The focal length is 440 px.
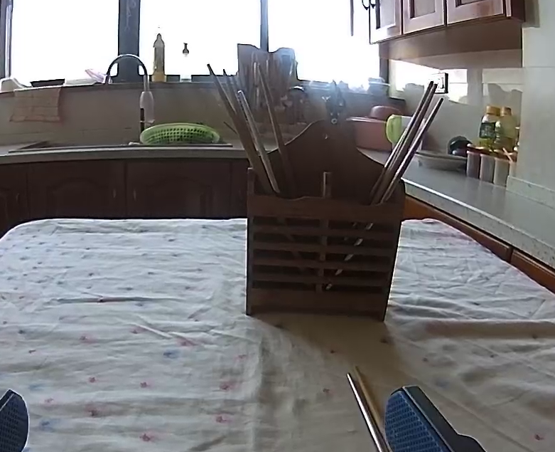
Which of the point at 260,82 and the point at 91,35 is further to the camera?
the point at 91,35

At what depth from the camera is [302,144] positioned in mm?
439

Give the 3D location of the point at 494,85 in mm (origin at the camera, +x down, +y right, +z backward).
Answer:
(-504, 792, -1381)

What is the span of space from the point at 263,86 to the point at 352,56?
2.280 ft

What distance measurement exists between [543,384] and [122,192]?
1.332m

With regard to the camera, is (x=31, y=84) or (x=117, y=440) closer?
(x=117, y=440)

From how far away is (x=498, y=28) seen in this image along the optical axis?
105.6 centimetres

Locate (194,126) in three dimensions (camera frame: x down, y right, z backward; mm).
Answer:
(-356, -287, -1515)

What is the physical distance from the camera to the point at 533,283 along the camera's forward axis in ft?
1.801

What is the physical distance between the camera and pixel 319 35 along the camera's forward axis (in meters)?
2.104

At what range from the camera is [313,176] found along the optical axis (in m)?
0.440

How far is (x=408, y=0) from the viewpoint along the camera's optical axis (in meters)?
1.400

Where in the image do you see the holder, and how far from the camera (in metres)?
[323,257], 0.403 metres

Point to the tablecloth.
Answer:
[117,353]

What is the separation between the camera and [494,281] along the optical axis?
546 millimetres

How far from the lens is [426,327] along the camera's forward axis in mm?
405

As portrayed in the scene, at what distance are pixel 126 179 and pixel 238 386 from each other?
47.67 inches

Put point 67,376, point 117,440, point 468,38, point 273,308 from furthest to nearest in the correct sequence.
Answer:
point 468,38 > point 273,308 > point 67,376 > point 117,440

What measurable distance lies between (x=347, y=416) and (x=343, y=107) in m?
1.736
